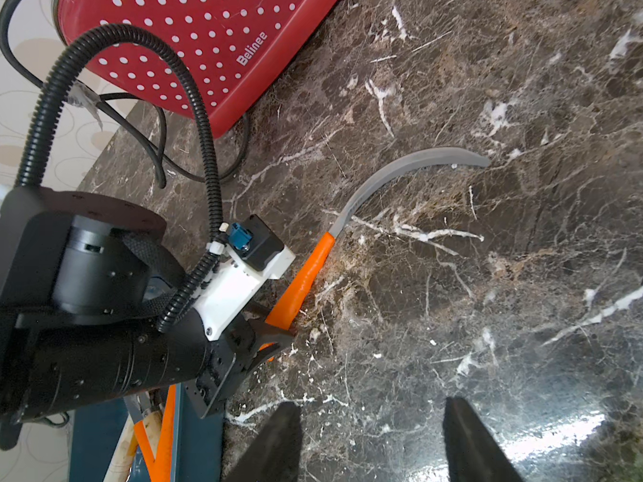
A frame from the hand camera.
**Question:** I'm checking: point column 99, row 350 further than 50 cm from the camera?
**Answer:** No.

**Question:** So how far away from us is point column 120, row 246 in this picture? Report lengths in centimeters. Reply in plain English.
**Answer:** From where the picture was taken, point column 120, row 246 is about 20.3 cm away.

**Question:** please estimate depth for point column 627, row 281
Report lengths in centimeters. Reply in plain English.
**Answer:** The camera sees point column 627, row 281 at a depth of 18.4 cm.

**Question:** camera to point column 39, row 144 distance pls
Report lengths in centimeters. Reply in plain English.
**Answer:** Looking through the camera, point column 39, row 144 is about 18.4 cm away.

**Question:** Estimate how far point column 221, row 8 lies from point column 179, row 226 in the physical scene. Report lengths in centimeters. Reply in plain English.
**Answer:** A string stretched from point column 179, row 226 to point column 221, row 8 would measure 29.8 cm.

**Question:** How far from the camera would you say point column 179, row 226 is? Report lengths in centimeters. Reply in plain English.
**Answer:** Point column 179, row 226 has a depth from the camera of 52.4 cm.

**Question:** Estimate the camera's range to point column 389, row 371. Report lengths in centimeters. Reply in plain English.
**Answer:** The camera sees point column 389, row 371 at a depth of 28.9 cm.

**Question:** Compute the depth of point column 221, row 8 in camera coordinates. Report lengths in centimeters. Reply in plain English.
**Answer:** The range from the camera to point column 221, row 8 is 32.3 cm.

